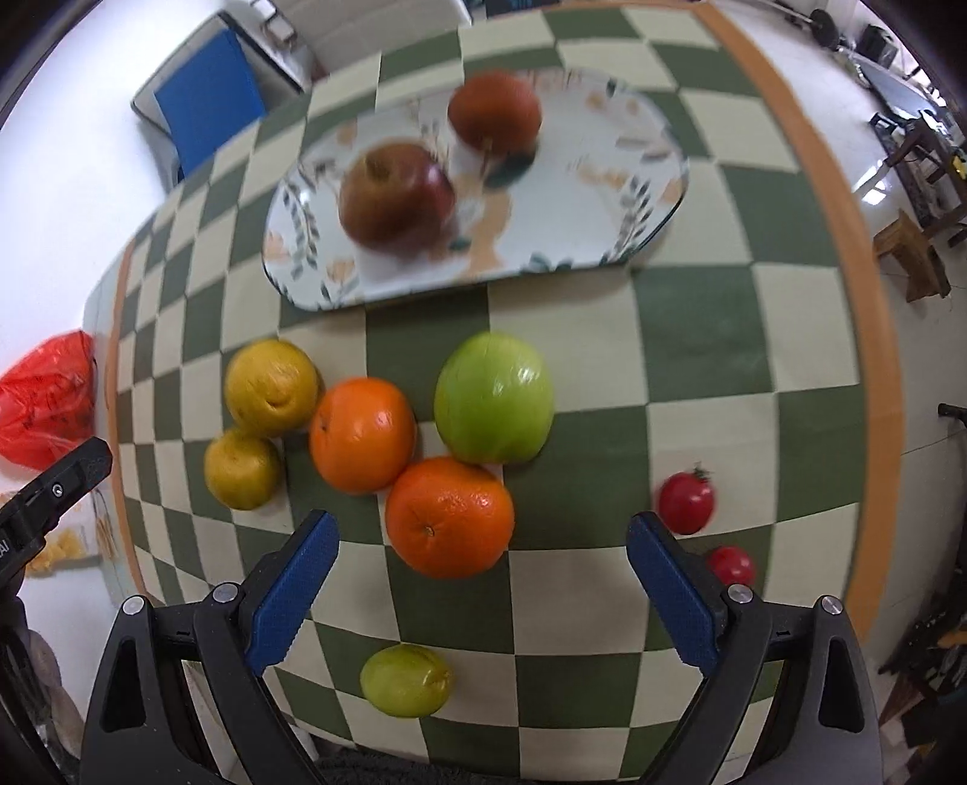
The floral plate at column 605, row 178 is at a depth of 7 in.
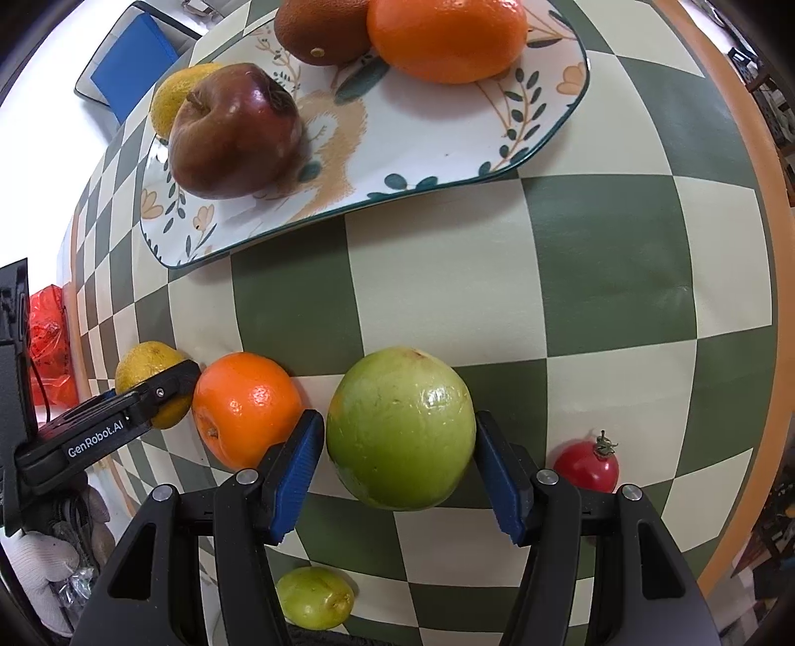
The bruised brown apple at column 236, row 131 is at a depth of 3 in.
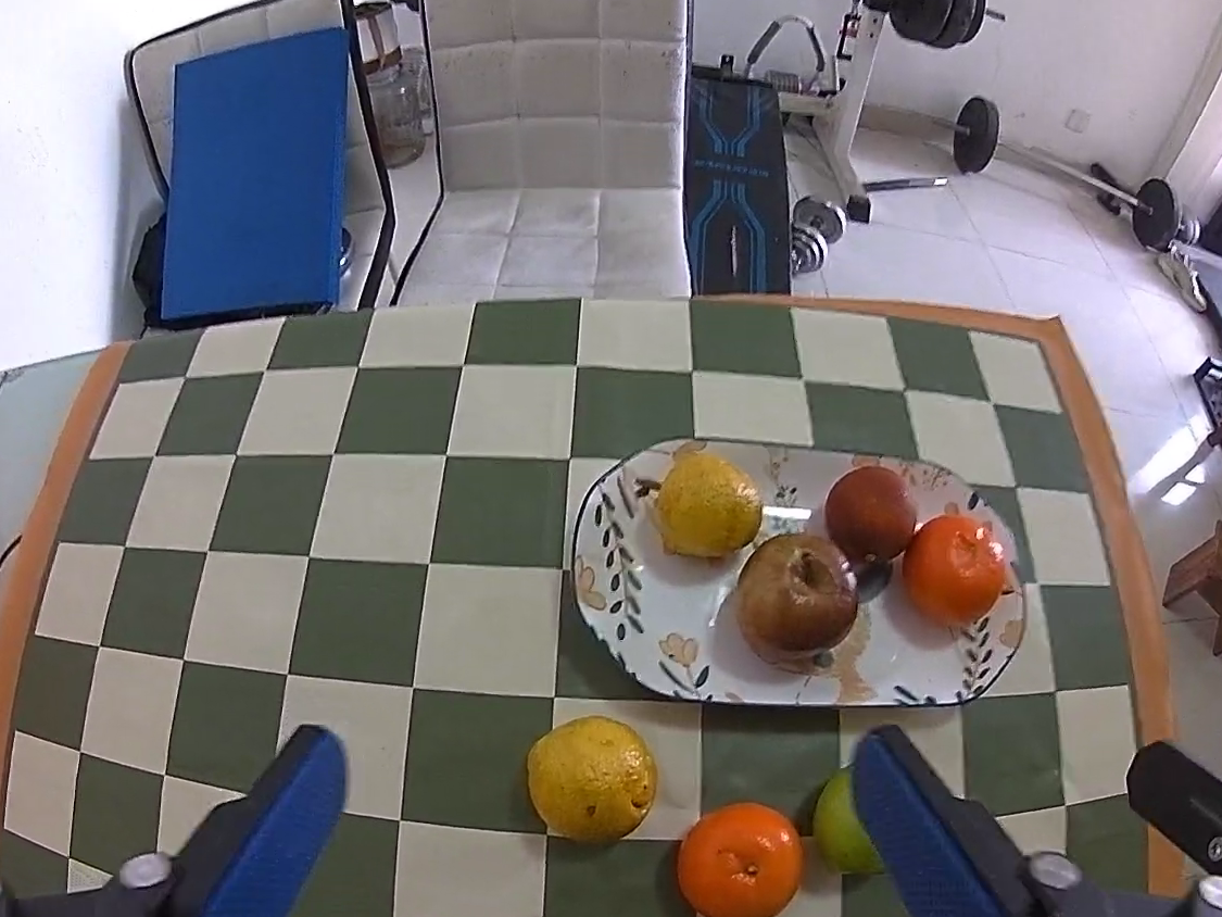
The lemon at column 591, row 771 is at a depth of 11 in.
